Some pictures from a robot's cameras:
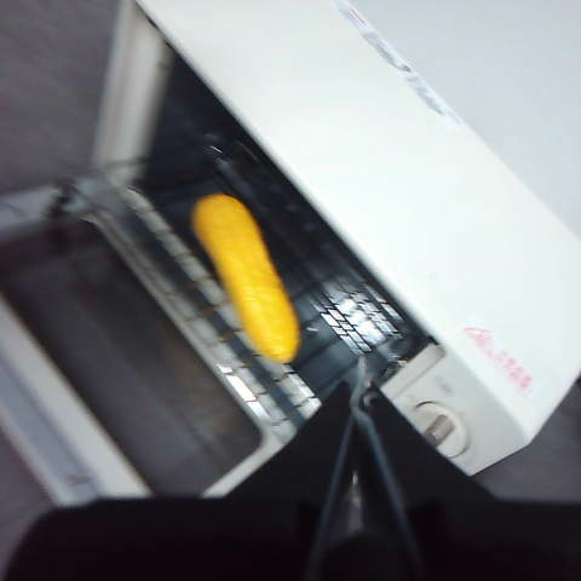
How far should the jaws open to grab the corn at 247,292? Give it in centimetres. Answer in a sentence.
I'd put it at 3.7 centimetres.
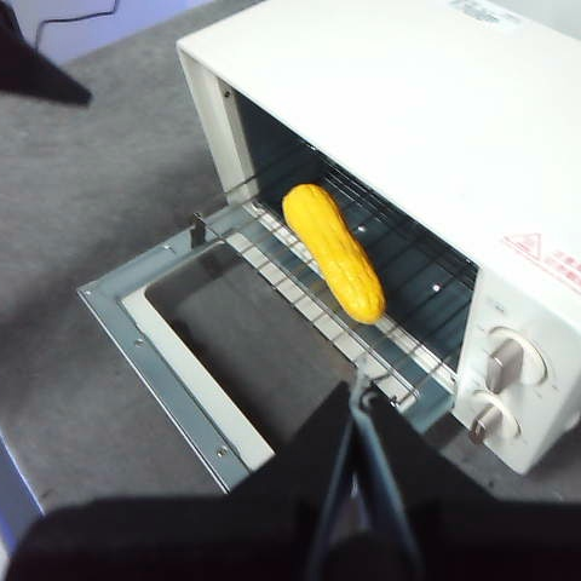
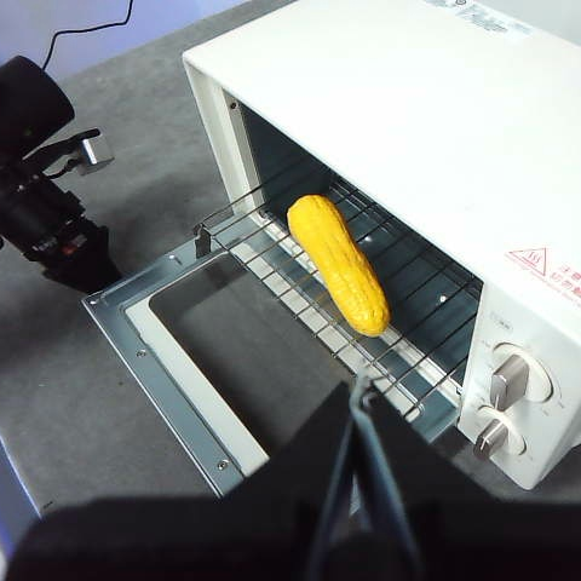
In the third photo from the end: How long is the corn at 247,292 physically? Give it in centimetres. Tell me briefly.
13.1 centimetres, roughly.
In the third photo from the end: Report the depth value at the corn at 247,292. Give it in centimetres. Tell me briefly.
Maybe 36.9 centimetres.
